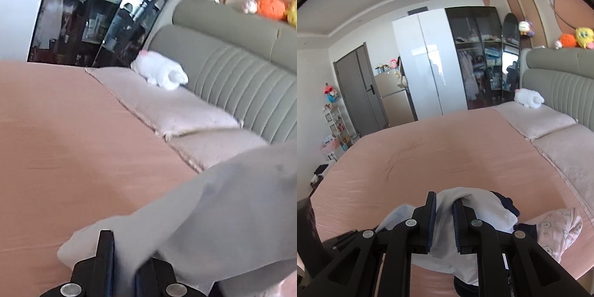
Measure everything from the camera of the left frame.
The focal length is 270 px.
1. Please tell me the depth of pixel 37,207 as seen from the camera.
40.7cm
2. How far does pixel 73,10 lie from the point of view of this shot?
184.3cm
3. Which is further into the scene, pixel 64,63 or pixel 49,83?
pixel 64,63
